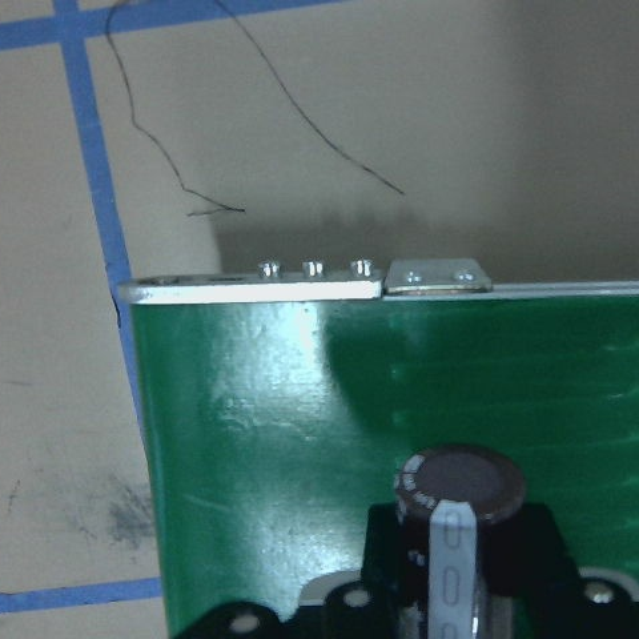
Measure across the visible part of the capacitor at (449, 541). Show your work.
Physical span: about 2.6 cm
Edge pixels: (400, 541), (515, 541)
Span in pixels = 515 - 400 = 115 px
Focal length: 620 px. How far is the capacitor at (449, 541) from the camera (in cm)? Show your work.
Distance = focal length * physical span / span in pixels = 620 * 2.6 / 115 = 14.0 cm
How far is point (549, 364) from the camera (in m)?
0.19
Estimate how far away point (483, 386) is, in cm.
19.2
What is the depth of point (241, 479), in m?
0.20
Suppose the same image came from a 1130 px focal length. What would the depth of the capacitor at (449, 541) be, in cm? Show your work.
Distance = focal length * physical span / span in pixels = 1130 * 2.6 / 115 = 25.5 cm
